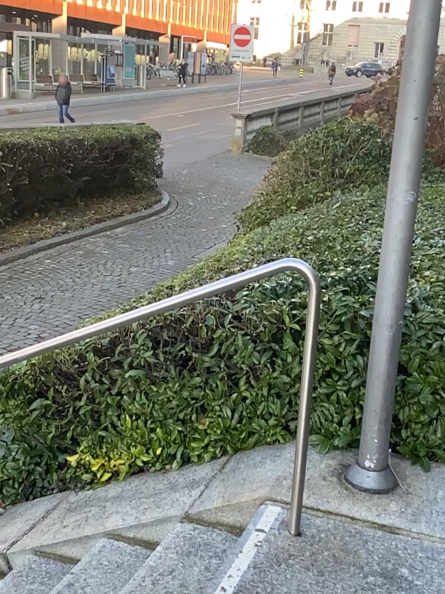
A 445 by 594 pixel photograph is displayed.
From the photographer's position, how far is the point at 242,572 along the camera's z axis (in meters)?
2.65

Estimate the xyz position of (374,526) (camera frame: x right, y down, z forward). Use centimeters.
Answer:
(55, 82, 298)

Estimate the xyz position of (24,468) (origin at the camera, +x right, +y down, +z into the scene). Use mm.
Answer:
(-1012, 875, 4302)

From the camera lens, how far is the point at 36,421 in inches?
169

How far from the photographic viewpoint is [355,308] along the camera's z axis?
414cm

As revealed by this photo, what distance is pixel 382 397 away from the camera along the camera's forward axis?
320 centimetres

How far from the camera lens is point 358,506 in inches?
122

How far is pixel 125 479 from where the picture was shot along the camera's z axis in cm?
393

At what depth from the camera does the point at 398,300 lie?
3162mm

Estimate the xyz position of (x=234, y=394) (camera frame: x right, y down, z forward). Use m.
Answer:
(0.06, 0.45, 3.83)

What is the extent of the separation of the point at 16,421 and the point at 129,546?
1.33m

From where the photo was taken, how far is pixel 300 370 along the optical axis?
2671mm

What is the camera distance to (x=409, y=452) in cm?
347
